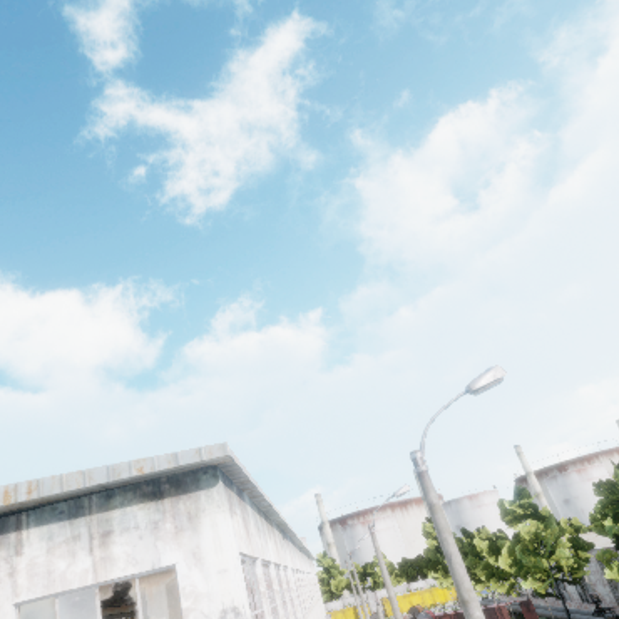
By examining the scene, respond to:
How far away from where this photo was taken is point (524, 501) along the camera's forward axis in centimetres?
4037

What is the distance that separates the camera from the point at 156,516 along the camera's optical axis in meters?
11.8

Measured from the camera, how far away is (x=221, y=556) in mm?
11393

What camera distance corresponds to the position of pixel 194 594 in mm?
11060

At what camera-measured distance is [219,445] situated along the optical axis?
38.9 ft

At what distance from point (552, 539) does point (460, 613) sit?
27.2ft

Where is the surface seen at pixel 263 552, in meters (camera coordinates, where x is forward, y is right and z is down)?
(17.23, -1.64, 8.08)

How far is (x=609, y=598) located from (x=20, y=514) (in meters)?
44.8

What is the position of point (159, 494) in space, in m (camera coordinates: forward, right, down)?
(11.98, -3.55, 4.41)

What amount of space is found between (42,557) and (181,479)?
3568mm

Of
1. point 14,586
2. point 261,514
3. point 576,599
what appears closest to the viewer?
point 14,586

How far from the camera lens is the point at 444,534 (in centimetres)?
1089

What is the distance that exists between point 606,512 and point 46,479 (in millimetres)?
26722

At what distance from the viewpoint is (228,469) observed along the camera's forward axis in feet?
42.7

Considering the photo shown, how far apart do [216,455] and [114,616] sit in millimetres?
46329

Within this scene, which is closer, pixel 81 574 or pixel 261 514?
pixel 81 574

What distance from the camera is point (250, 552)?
1411 centimetres

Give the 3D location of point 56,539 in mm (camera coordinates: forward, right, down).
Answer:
(11548, -5885, 5417)

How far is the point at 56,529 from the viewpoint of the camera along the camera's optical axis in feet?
38.2

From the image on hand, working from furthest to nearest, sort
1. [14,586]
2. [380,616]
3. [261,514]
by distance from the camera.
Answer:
1. [380,616]
2. [261,514]
3. [14,586]

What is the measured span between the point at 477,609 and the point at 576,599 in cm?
4617
